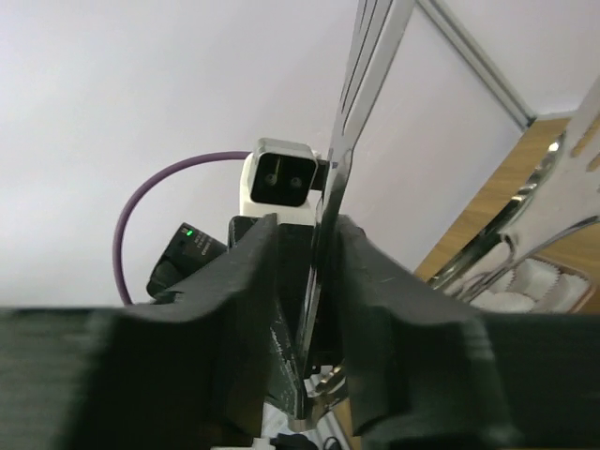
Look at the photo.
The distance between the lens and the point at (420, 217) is 0.787 meters.
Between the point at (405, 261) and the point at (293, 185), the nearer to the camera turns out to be the point at (293, 185).
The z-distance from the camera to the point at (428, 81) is 0.777 meters.
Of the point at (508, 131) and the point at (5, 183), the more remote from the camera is the point at (508, 131).
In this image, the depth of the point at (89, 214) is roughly 0.652 meters.
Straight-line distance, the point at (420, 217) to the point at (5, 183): 0.779 meters.
